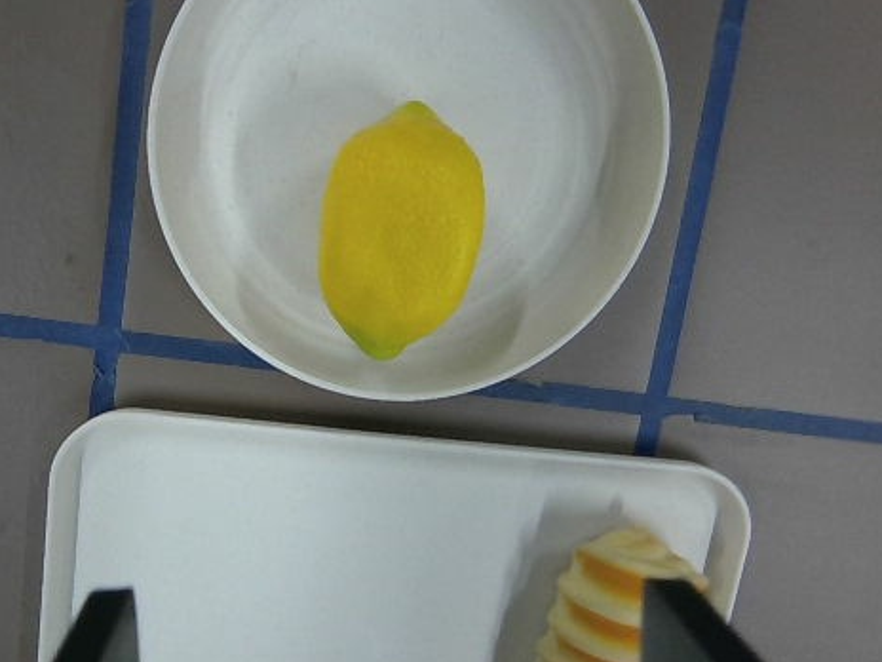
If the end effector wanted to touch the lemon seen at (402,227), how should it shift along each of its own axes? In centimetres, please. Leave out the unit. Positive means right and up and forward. [1.6, 6.3, 15.3]
